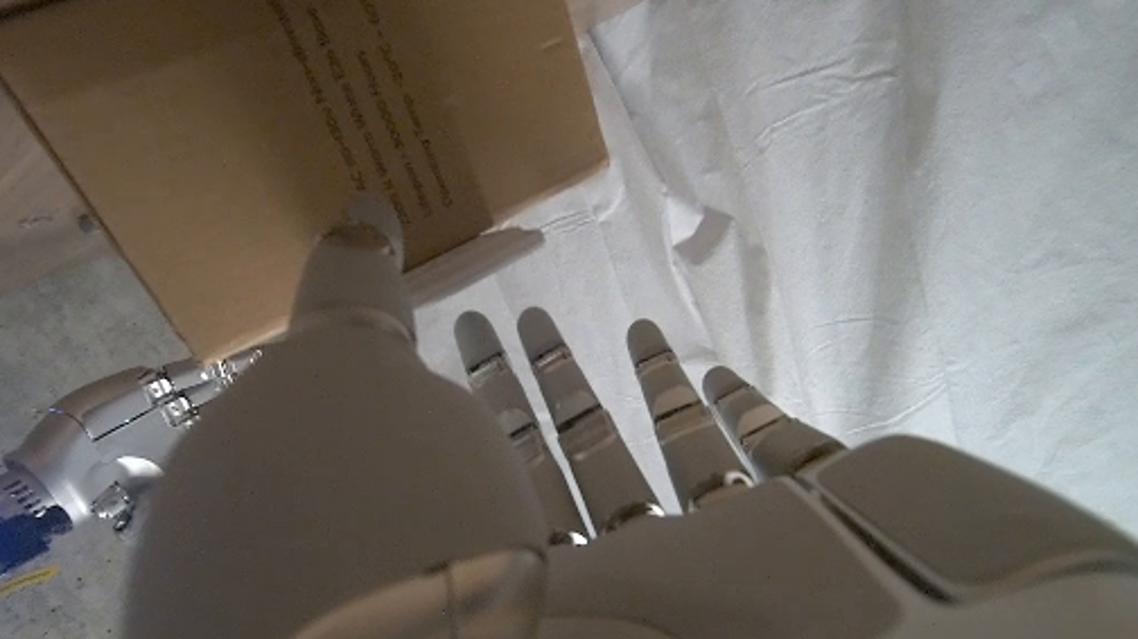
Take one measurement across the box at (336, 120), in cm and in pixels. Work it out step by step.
Physical span ~ 14.5 cm
Edges: (82, 192), (575, 54)
Span in pixels = sqrt((575 - 82)**2 + (192 - 54)**2) = 512 px
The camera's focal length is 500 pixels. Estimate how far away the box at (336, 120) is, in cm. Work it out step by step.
Depth = focal length * physical span / span in pixels = 500 * 14.5 / 512 = 14.2 cm
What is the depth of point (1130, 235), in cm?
48.6
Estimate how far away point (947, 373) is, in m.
0.597
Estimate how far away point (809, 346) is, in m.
0.649
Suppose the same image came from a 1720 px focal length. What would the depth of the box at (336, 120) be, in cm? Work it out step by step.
Depth = focal length * physical span / span in pixels = 1720 * 14.5 / 512 = 48.7 cm
